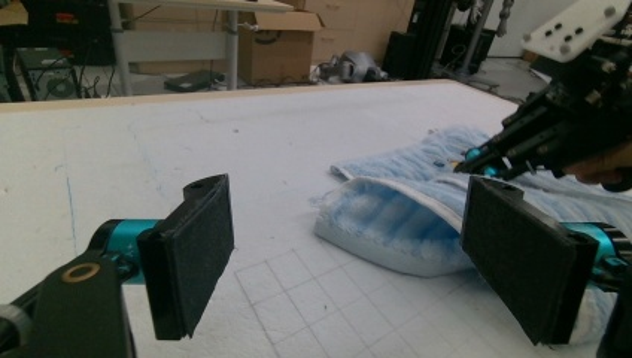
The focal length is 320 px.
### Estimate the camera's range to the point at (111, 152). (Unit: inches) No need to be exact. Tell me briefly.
The camera sees the point at (111, 152) at a depth of 11in.

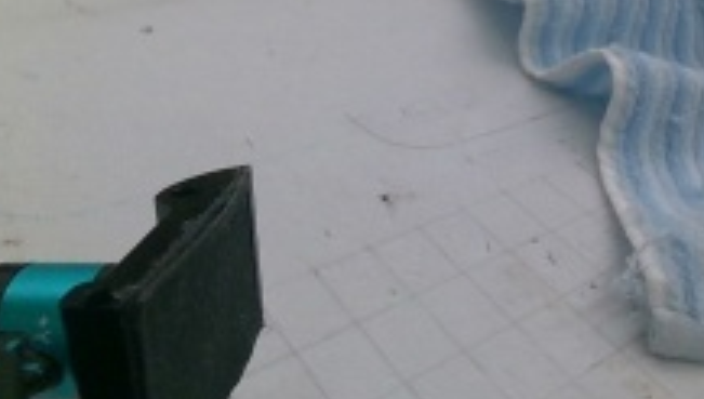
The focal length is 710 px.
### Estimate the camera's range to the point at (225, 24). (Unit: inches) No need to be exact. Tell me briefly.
The camera sees the point at (225, 24) at a depth of 13in.

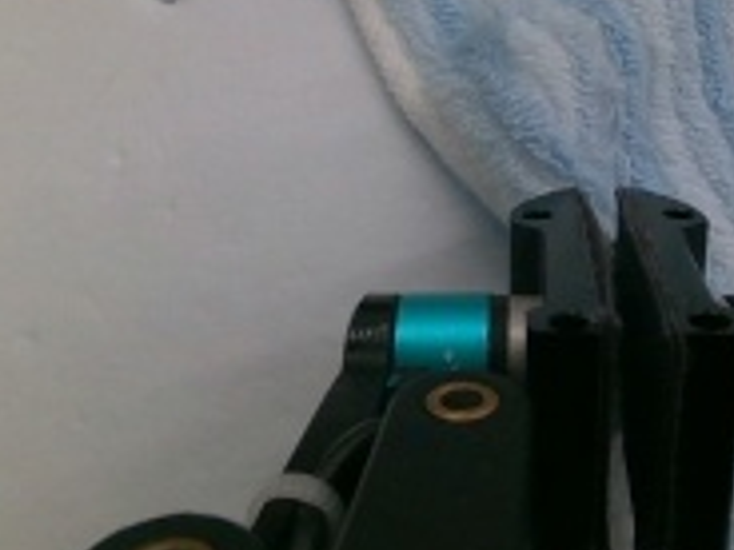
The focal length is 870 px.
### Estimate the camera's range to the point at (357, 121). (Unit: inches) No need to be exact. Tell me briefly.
The camera sees the point at (357, 121) at a depth of 5in.

